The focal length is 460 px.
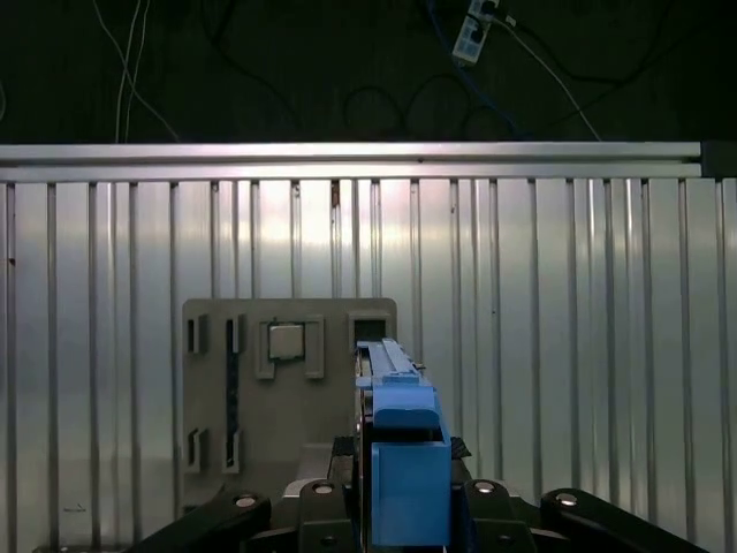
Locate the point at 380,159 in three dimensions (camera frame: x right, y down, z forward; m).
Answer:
(0.015, -0.123, 0.462)

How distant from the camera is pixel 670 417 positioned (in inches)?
18.39

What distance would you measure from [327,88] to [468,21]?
0.45 metres

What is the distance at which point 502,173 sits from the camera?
0.46 m

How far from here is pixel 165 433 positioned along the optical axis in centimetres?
44.7

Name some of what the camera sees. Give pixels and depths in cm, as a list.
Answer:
- grey fixture plate [288,392]: 44.4 cm
- disk [397,426]: 12.3 cm

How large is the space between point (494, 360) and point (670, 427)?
0.651 ft

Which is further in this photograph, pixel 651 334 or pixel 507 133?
pixel 507 133

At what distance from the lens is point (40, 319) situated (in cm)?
44.5

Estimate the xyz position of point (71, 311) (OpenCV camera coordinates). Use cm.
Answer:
(-28.9, 2.9, 44.6)

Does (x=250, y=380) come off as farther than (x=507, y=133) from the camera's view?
No

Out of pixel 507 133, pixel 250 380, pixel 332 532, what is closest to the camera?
pixel 332 532

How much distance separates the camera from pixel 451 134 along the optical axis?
1313 mm

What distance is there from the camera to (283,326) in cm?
43.6

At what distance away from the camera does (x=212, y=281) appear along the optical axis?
0.45 meters

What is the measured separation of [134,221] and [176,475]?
25.4 cm

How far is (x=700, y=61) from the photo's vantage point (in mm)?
1347

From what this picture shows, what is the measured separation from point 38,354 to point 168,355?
127mm
